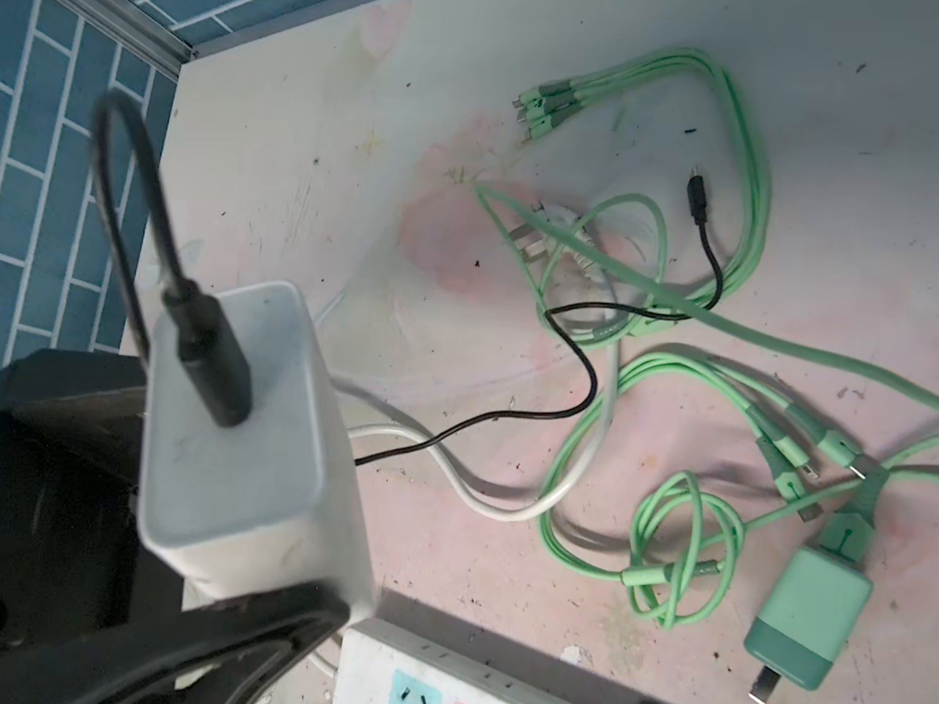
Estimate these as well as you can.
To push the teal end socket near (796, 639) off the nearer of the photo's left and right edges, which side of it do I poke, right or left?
Left
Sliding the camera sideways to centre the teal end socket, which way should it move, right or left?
Right
